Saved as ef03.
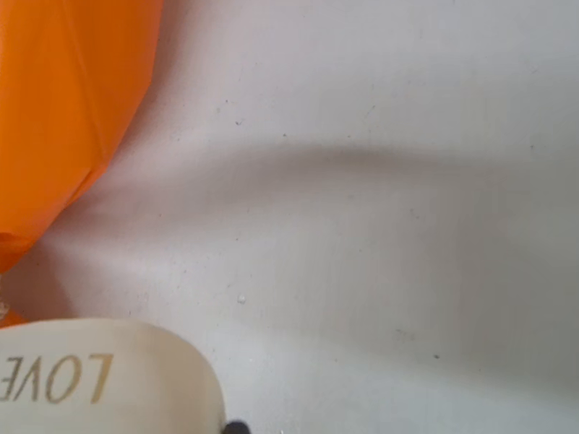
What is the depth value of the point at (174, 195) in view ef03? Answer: 18.7cm
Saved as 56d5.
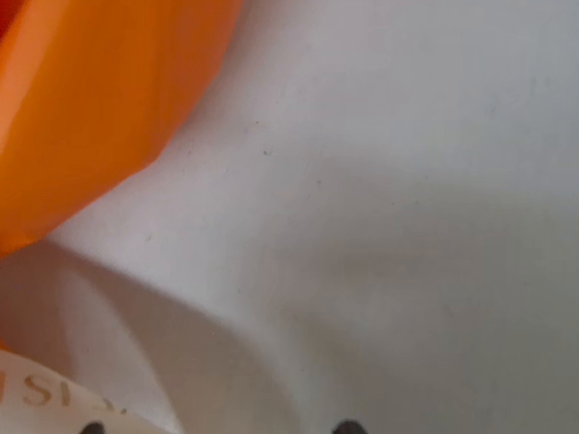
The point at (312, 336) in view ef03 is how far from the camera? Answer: 17.8cm
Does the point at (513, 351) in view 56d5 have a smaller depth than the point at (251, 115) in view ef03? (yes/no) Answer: Yes
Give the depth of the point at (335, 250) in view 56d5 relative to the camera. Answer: 15.8cm
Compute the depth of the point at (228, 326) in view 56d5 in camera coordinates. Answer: 15.4cm
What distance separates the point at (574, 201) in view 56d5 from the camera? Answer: 16.4cm
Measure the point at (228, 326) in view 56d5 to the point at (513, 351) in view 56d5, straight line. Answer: 8.5cm
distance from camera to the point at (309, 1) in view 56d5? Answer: 16.3cm
